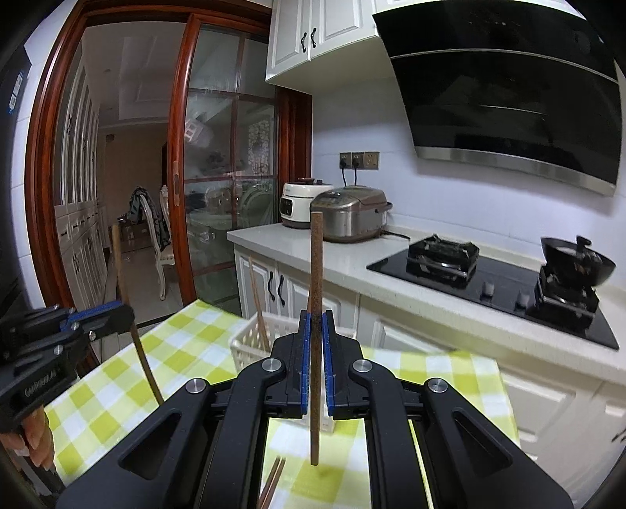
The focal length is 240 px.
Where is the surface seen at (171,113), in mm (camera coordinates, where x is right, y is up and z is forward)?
(-707, 721, 881)

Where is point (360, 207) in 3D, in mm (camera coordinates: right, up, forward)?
(177, 199, 906)

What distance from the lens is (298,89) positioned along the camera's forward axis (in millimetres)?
1200

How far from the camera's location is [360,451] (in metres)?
0.26

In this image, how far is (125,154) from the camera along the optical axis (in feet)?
11.07

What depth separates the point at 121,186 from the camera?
3541mm

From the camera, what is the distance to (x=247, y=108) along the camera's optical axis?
46.72 inches

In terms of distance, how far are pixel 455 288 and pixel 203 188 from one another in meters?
1.22

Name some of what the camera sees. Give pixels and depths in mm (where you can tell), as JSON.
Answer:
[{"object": "wok", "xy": [575, 262]}, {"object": "white plastic lattice basket", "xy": [250, 345]}, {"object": "red-framed glass door", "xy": [223, 176]}, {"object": "glossy black hob", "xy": [509, 290], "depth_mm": 501}, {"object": "pale stone counter", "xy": [352, 255], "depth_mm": 806}]

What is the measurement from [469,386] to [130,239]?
5479 mm

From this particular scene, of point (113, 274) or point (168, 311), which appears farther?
point (113, 274)

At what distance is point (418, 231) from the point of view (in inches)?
41.04

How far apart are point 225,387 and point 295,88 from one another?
1.54 metres

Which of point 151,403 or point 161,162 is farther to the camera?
point 161,162

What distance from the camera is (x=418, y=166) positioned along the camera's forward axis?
98.7cm

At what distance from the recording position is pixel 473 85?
20.38 inches

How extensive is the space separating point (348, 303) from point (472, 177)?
29.31 inches

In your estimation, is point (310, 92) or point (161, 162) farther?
point (161, 162)
